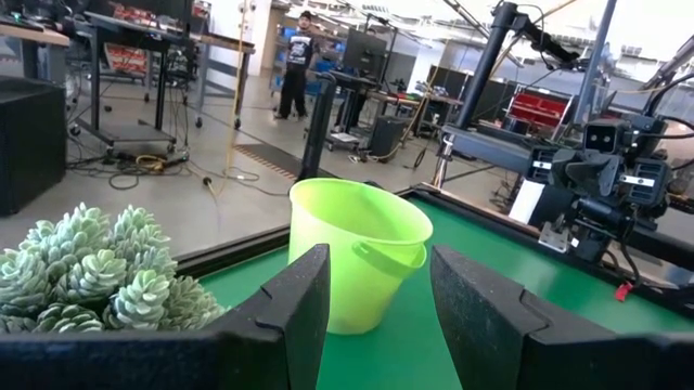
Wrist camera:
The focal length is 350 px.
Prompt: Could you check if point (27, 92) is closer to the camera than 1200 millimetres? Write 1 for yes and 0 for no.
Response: 0

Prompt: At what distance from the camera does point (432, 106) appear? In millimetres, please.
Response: I'd say 5638 millimetres.

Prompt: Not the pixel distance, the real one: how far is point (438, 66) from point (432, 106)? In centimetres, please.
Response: That's roughly 69.4 centimetres.

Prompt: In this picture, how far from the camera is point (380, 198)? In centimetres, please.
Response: Looks like 42.5 centimetres.

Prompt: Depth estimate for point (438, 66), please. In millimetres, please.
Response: 5111 millimetres or so.

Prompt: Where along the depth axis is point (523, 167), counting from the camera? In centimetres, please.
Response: Approximately 105.6 centimetres.

